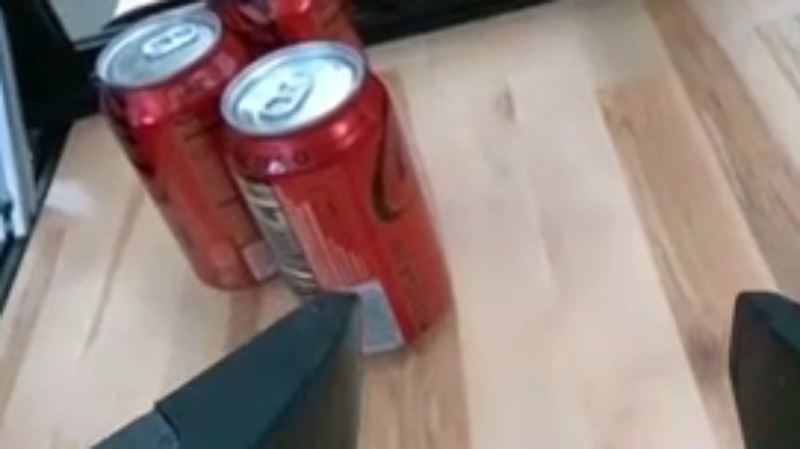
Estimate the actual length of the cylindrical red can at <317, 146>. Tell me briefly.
I'd put the cylindrical red can at <317, 146> at 0.127 m.

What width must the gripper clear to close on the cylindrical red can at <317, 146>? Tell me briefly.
0.061 m, roughly.

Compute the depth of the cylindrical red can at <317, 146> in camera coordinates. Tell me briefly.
Its depth is about 0.336 m.

